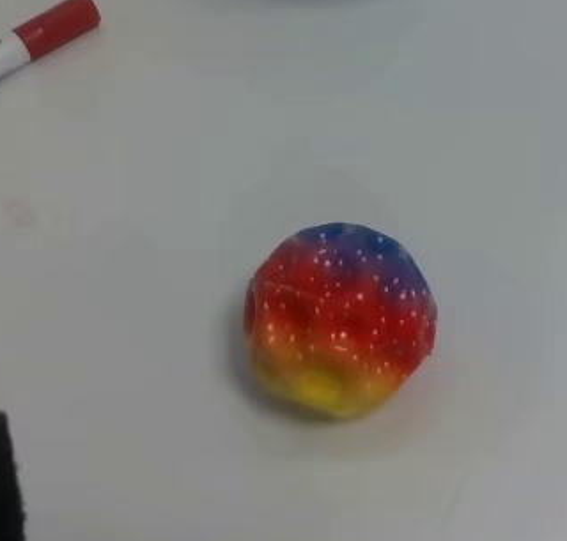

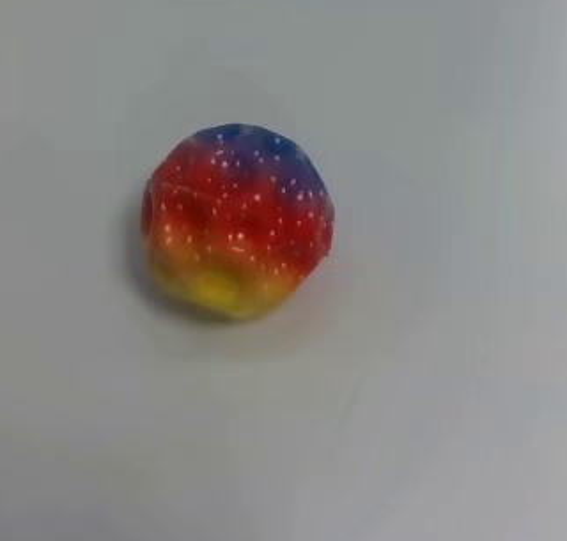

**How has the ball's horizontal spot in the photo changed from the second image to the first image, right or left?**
right

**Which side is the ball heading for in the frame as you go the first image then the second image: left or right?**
left

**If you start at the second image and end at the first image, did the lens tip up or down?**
up

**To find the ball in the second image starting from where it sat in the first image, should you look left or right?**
left

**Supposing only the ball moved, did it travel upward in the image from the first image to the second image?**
yes

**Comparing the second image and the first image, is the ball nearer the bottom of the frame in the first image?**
yes

